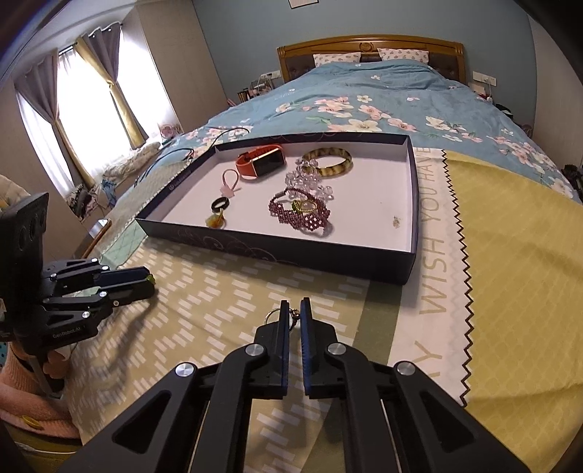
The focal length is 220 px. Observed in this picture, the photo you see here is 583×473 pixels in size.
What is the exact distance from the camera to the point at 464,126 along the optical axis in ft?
1.650

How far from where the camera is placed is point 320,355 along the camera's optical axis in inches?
3.16

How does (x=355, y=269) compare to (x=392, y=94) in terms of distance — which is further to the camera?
(x=392, y=94)

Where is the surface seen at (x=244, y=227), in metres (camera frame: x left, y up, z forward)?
(0.046, 0.023, 0.210)

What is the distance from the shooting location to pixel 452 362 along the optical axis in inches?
3.62

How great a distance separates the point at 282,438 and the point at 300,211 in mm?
173

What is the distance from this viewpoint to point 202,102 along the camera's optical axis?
6.873 feet

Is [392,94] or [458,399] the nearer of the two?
[458,399]

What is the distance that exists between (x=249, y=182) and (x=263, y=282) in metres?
0.154

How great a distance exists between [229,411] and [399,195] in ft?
0.693

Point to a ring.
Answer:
[274,314]

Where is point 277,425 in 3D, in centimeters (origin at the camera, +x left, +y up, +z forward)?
(0.8, -9.5, 9.5)

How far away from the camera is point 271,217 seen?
0.211 meters

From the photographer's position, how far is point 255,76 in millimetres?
1999

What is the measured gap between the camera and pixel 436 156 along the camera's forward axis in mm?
214

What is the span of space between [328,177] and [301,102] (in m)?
0.674

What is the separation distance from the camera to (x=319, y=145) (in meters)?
0.269

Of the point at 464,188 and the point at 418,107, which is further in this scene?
the point at 418,107
